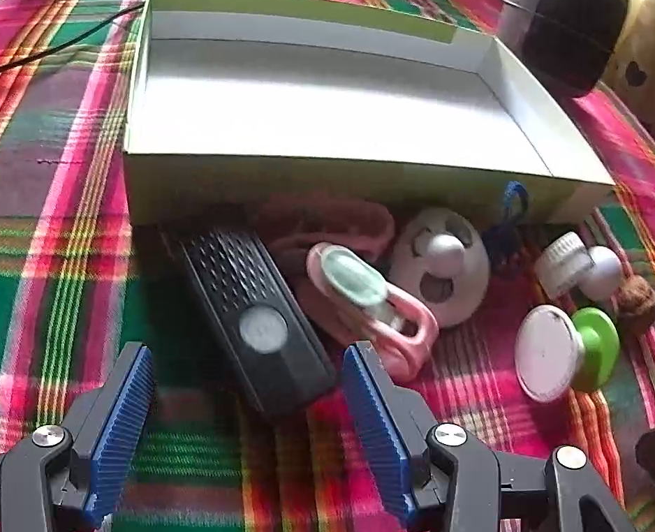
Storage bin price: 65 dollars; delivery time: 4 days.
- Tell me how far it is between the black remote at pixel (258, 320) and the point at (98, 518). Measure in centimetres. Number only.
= 6.6
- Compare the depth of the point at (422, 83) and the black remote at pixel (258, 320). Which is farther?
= point at (422, 83)
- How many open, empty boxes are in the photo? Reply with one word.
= One
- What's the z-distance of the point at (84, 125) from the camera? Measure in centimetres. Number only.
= 16.5
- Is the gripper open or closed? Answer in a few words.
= It is open.
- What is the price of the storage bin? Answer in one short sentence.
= The storage bin costs 65 dollars.
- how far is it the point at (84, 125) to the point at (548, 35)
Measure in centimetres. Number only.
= 34.4
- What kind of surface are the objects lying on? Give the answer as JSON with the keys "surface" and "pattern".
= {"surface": "cloth", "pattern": "plaid"}
